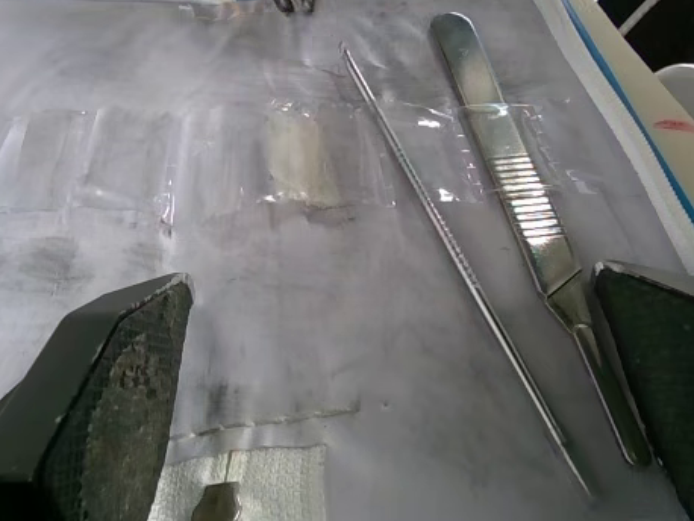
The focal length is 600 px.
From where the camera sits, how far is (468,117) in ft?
0.426

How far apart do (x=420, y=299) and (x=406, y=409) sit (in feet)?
0.065

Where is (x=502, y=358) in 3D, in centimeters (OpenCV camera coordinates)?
(2.4, 1.5, 9.5)

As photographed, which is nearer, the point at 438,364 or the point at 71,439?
the point at 71,439

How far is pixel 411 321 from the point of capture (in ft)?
0.324

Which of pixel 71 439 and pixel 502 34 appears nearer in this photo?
pixel 71 439

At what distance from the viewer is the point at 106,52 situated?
0.146 meters

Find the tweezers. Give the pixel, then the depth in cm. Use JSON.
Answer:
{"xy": [528, 217], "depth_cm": 11.2}

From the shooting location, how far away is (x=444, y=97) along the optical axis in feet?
0.441

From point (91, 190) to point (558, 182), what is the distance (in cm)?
9.2

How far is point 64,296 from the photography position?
0.100 m

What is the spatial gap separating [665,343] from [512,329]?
0.024 metres

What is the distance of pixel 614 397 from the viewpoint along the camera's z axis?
0.294 feet

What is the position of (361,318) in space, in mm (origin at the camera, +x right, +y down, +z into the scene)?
(2, 9, 99)

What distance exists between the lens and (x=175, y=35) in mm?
152

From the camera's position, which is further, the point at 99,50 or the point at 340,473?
the point at 99,50

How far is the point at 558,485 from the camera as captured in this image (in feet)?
0.270
